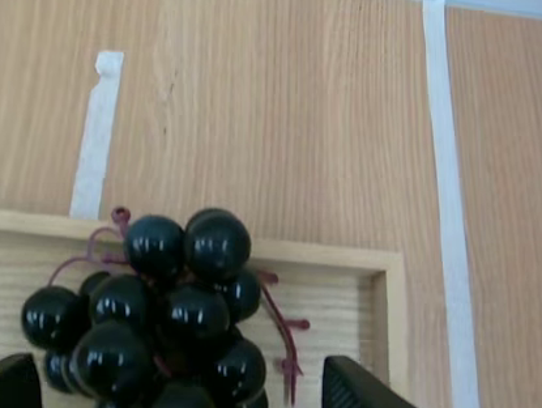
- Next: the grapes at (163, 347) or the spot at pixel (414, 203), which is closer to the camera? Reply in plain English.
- I'd say the grapes at (163, 347).
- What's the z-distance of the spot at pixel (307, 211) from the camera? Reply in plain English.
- It's roughly 227 mm from the lens.
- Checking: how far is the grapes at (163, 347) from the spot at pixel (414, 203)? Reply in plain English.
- Straight line: 141 mm.
